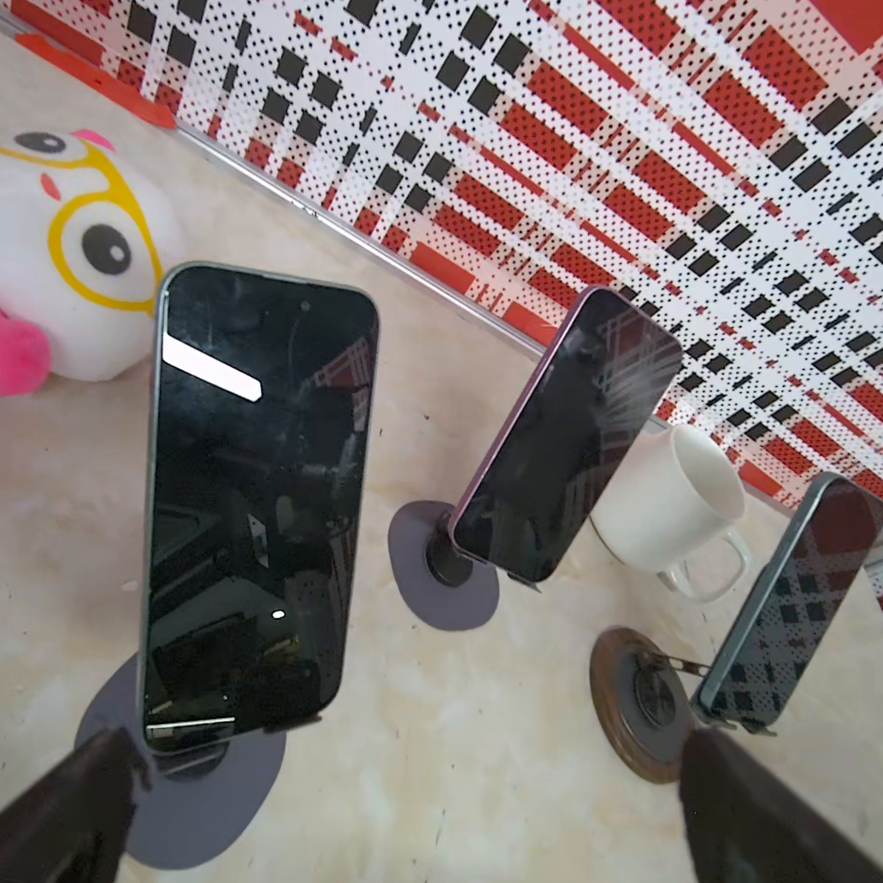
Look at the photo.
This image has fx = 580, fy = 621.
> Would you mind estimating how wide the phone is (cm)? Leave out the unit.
7.0
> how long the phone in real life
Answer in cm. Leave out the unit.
14.7
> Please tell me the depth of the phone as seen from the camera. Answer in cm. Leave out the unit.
18.7
